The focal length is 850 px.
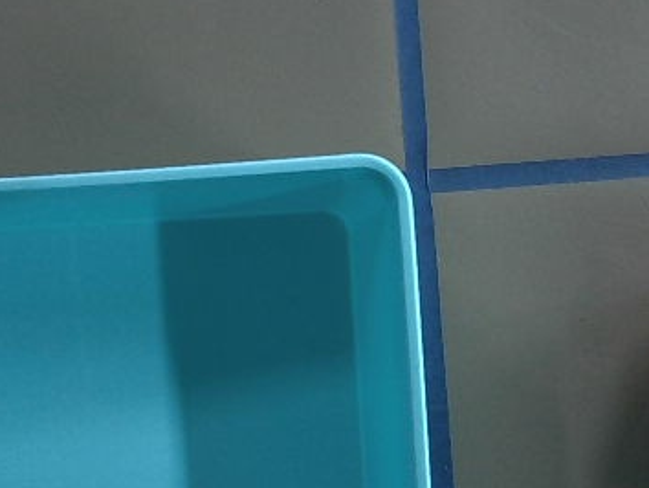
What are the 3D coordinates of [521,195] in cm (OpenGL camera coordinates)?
(8.1, 2.0, -35.8)

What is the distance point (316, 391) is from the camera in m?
0.350

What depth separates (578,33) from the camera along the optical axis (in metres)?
0.360

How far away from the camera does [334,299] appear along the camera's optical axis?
351 millimetres

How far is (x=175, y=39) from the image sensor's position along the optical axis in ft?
1.152

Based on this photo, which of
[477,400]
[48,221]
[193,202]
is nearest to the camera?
[193,202]

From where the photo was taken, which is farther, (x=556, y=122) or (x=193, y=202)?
(x=556, y=122)

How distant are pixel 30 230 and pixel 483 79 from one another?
19.6 centimetres

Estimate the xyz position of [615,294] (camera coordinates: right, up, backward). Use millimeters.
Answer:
(120, -21, -359)

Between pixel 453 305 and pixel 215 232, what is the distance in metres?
0.103

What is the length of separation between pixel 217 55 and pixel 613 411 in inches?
8.68

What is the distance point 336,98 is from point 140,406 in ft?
0.494

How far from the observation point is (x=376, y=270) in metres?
0.304

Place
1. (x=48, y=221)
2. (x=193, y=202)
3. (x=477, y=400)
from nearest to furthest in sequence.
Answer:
(x=193, y=202), (x=48, y=221), (x=477, y=400)

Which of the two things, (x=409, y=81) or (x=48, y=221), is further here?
(x=409, y=81)

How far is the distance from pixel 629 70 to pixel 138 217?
8.31 inches

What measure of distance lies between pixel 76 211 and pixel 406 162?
135 millimetres

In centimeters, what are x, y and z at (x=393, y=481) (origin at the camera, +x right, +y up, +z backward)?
(2.4, -8.3, -29.7)

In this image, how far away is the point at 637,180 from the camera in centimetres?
36.1

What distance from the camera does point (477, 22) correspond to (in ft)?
1.175

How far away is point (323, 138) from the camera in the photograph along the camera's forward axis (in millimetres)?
354

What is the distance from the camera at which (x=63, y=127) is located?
34.8 cm
